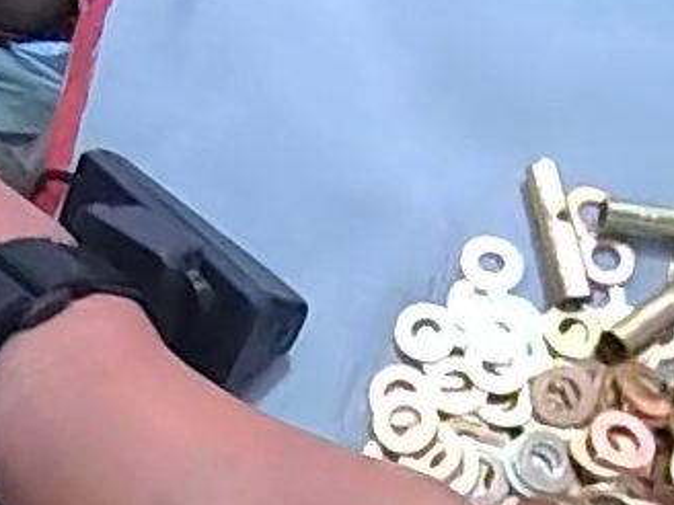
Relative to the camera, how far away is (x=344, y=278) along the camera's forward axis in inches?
12.61

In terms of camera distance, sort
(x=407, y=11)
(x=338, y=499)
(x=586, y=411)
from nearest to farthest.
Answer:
(x=338, y=499)
(x=586, y=411)
(x=407, y=11)

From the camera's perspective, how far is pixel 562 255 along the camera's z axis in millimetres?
331

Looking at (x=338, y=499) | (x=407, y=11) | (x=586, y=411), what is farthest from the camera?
(x=407, y=11)

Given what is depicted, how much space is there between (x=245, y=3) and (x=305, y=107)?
3.8 centimetres

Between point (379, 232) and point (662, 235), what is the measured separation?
0.265ft

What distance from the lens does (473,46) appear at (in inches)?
14.02

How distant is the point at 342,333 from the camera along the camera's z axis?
313 mm

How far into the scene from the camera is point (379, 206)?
0.330m

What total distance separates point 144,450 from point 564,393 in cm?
13.2

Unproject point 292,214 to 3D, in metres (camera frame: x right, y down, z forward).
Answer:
(-0.013, -0.011, 0.325)

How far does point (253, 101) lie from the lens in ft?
1.098

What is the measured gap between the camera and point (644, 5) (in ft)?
1.224

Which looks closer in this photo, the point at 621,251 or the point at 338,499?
the point at 338,499

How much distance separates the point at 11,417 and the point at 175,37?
14.6 centimetres

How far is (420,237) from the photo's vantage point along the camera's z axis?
0.330 m

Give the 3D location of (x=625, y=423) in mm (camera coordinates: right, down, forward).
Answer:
(73, 44, 304)

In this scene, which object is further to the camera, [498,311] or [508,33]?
[508,33]

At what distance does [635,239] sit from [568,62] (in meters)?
0.061

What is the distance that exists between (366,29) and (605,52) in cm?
7.6

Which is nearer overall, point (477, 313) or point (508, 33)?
point (477, 313)

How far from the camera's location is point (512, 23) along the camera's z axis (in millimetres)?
362

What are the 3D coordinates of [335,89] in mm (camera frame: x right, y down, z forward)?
(0, -49, 341)
